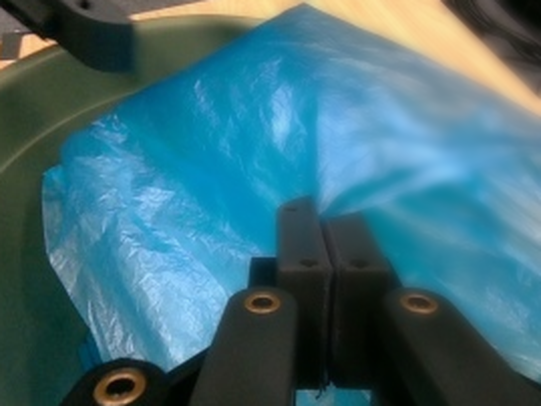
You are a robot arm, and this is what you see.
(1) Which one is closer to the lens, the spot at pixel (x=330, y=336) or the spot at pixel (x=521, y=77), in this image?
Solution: the spot at pixel (x=330, y=336)
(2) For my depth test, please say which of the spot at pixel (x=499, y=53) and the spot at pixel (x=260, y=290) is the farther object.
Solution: the spot at pixel (x=499, y=53)
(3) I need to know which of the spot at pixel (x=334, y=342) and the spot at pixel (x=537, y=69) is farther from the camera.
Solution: the spot at pixel (x=537, y=69)
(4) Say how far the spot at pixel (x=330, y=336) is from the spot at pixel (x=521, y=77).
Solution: approx. 162.7 cm
